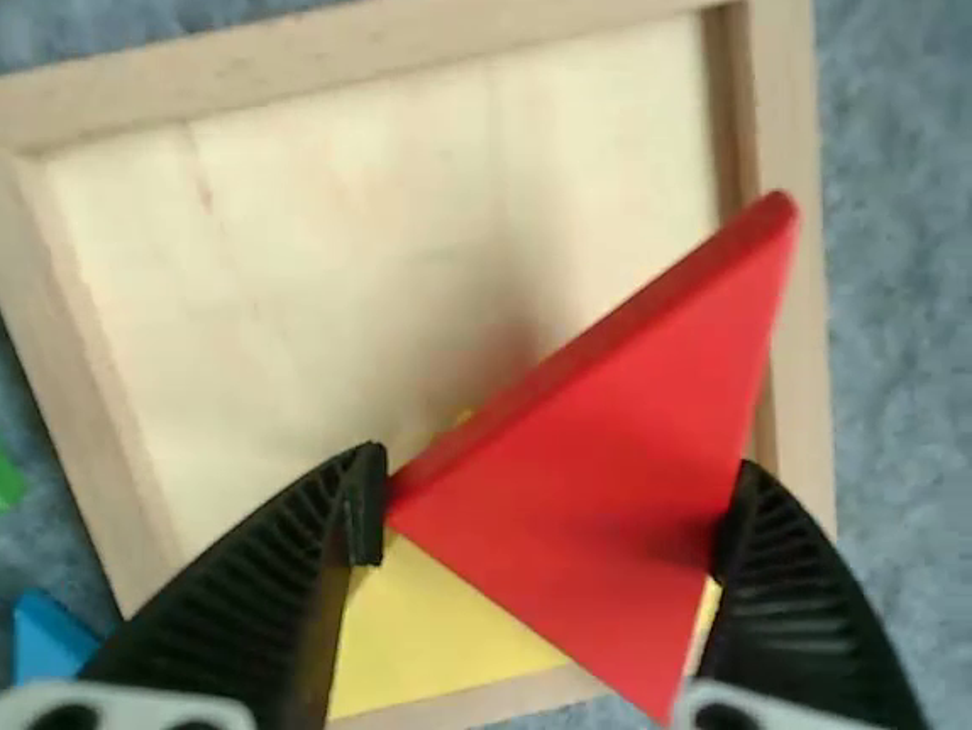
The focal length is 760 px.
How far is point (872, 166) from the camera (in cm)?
12.4
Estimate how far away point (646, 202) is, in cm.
11.9
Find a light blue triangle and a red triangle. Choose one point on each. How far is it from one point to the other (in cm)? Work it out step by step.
Light blue triangle: pixel (51, 641), depth ≈ 12.3 cm
Red triangle: pixel (574, 500), depth ≈ 10.6 cm
Difference across the image ≈ 8.6 cm
Depth difference = 12.3 - 10.6 = 1.7 cm
Distance = √(difference across the image² + depth difference²) = √(8.6² + 1.7²) = 8.8 cm
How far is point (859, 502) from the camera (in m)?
0.143
